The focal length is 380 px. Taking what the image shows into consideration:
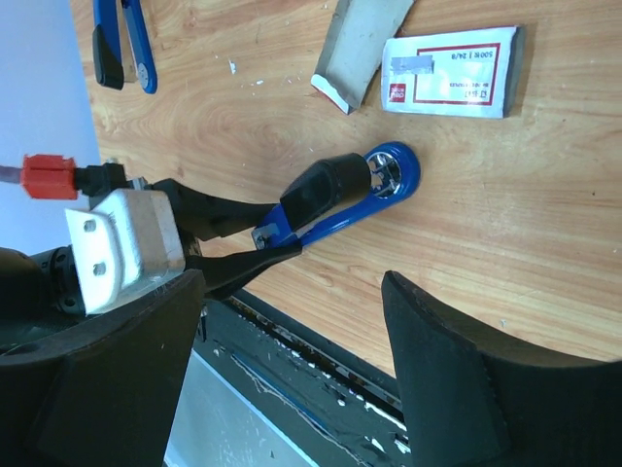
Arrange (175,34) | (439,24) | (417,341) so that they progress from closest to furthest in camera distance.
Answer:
1. (417,341)
2. (439,24)
3. (175,34)

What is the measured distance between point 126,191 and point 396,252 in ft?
0.548

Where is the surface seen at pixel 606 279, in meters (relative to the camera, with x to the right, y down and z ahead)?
(0.135, 0.022, 0.169)

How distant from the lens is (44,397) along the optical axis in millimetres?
60

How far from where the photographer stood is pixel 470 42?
175mm

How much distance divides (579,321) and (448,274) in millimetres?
68

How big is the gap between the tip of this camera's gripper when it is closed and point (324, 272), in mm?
164

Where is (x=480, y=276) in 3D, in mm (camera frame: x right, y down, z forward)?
(97, 26, 213)

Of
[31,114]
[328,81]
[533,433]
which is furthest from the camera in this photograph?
[31,114]

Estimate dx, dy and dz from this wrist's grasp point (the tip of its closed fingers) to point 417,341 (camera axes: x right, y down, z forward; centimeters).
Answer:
(3.7, 1.1, -4.4)

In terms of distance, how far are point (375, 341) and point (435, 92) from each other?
181 millimetres

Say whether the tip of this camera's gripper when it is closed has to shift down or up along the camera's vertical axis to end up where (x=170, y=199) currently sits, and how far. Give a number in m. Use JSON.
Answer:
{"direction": "up", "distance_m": 0.038}

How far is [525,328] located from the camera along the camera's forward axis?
201mm

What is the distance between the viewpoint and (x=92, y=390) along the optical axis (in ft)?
0.241

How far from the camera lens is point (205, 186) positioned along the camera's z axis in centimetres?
42.8

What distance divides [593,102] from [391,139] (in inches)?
4.07

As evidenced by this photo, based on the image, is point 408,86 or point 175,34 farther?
point 175,34

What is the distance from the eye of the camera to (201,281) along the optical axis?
0.490ft

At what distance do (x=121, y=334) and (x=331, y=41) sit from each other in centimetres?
22.5

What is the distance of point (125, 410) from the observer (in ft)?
0.286

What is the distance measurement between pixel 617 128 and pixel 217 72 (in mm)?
314

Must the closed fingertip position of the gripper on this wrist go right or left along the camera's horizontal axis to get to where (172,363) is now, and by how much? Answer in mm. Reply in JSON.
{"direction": "left", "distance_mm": 36}

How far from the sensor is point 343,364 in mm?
354

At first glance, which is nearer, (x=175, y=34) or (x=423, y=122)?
(x=423, y=122)

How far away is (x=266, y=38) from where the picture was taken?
29.5 centimetres

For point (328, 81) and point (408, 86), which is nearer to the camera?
point (408, 86)

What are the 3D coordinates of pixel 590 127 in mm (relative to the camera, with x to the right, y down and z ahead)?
(121, -44, 160)
